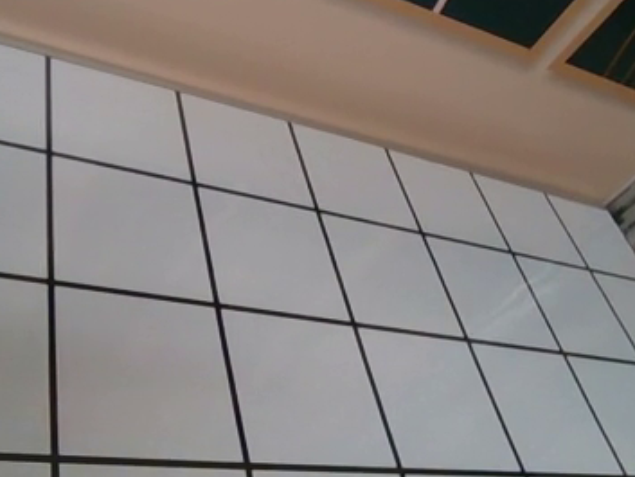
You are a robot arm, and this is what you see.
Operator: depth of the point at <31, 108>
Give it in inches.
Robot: Close to 17.3 in.
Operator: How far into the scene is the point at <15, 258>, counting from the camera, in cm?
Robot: It's 36.1 cm away.
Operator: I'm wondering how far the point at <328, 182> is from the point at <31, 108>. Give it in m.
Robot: They're about 0.230 m apart.
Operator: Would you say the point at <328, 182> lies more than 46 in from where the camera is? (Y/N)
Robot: N
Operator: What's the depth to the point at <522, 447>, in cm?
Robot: I'd say 48.2 cm.
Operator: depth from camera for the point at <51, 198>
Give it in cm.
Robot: 40.0 cm.
